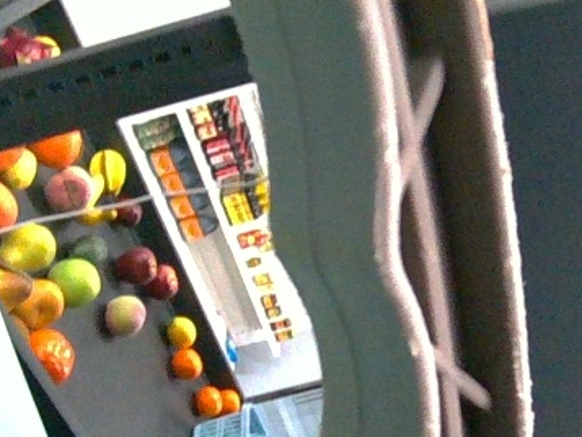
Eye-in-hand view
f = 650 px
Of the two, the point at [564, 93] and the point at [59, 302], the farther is the point at [59, 302].
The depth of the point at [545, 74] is 19.9 cm.
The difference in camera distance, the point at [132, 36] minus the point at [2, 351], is 38.1 cm.
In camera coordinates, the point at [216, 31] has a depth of 60.2 cm.
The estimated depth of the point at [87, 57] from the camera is 60.8 cm.
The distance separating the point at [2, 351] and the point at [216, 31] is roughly 42.1 cm.
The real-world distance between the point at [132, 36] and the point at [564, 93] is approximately 49.5 cm.
